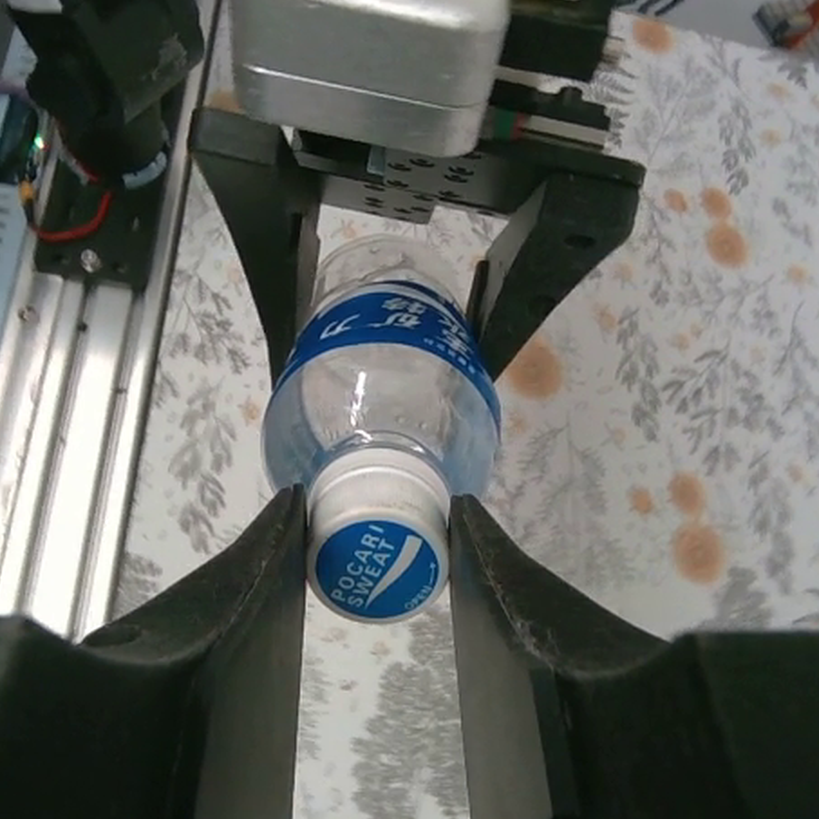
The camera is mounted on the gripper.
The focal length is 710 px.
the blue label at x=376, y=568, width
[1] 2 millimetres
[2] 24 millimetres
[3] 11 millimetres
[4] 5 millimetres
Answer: [2]
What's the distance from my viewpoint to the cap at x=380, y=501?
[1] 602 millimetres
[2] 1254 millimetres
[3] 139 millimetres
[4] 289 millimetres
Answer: [3]
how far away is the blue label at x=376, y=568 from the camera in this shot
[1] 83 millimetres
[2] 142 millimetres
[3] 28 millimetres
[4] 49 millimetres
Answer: [2]
